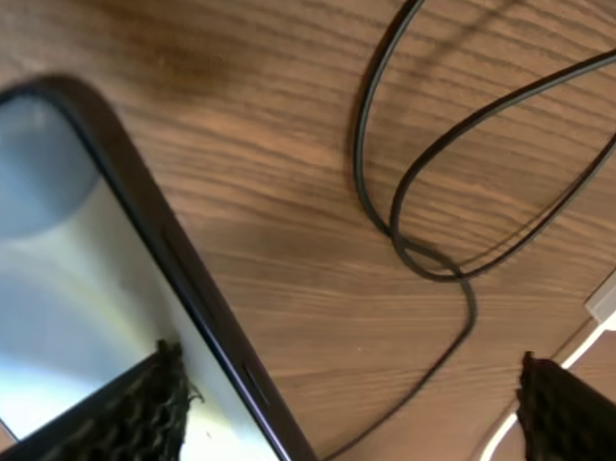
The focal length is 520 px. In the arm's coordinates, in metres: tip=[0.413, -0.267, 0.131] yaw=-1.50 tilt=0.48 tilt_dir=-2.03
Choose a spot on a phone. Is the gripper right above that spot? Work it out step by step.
Phone: pixel (19, 242)
Spot straight below the gripper: (206, 70)
Error right in the picture ~ -0.047 m
Error up in the picture ~ 0.025 m, after correcting for the viewing angle (in raw pixels, the point is below the landing spot)
Picture right, in the arm's axes = (cos(yaw), sin(yaw)) = (cos(-1.50), sin(-1.50)) = (0.071, -0.997)
Picture up, in the arm's axes = (-sin(yaw), cos(yaw)) = (0.997, 0.071)
Move = error right * picture right + error up * picture up = -0.047 * (0.071, -0.997) + 0.025 * (0.997, 0.071) = (0.022, 0.049) m
New position = tip + move = (0.413, -0.267) + (0.022, 0.049) = (0.435, -0.218) m
Distance to move = sqrt(0.022**2 + 0.049**2) = 0.054 m
Lined up (within 0.02 m)? 0.054 >= 0.02, so no
